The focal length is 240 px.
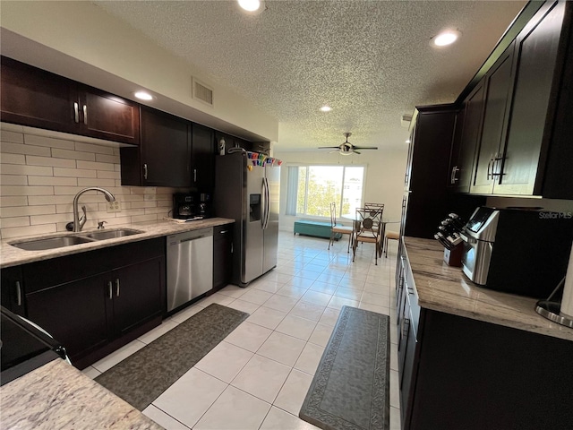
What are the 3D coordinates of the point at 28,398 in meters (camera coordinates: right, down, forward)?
(-0.56, 0.40, 0.51)

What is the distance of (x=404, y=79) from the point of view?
7.25ft

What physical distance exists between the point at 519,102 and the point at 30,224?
3238 millimetres

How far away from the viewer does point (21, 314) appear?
1369 millimetres

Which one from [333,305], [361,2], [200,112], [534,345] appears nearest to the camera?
[534,345]

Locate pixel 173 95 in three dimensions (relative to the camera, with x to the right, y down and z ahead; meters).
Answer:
(-0.99, -1.04, 2.05)

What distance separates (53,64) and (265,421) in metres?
2.59

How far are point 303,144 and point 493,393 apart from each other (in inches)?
213

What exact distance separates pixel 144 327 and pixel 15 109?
1.83 m

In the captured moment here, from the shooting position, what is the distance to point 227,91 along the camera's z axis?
2.65 m

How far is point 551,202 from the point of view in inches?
57.7

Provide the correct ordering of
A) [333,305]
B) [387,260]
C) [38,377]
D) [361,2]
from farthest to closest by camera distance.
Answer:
[387,260], [333,305], [361,2], [38,377]

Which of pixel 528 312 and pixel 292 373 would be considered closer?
pixel 528 312

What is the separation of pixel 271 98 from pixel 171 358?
2.81m

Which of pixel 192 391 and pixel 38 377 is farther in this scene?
pixel 192 391

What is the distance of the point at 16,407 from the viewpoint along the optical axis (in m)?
0.49

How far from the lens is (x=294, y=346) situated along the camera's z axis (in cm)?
208

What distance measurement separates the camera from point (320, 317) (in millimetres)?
2543

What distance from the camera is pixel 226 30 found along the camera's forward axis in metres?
1.65

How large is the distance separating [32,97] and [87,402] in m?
1.95

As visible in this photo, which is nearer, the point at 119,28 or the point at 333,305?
the point at 119,28

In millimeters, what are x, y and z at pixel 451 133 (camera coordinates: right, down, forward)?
(1595, -791, 2271)

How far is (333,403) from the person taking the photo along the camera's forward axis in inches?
60.4
